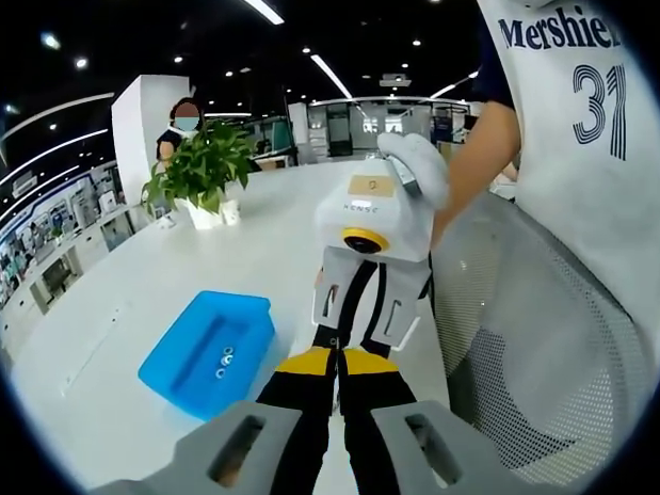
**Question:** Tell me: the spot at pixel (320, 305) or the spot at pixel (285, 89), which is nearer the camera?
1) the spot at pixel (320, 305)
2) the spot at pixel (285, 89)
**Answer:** 1

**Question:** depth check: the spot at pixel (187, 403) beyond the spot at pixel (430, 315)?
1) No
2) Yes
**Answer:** 1

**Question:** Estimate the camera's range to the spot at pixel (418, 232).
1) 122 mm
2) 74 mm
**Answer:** 1

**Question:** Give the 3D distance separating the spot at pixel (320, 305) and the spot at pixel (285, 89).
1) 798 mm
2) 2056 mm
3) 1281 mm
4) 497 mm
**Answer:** 2

